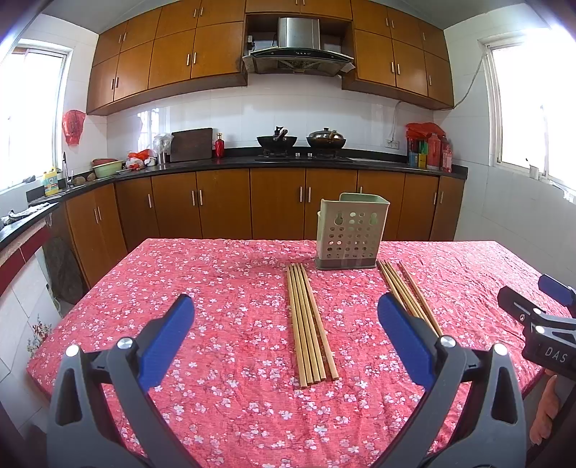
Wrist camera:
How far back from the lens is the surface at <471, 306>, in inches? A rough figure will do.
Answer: about 12in
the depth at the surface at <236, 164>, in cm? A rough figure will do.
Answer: about 142cm
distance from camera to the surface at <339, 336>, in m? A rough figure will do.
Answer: about 0.28m
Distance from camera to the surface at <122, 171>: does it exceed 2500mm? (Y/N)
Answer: N
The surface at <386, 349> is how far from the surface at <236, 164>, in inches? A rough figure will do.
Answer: about 56in
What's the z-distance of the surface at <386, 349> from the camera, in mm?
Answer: about 248mm
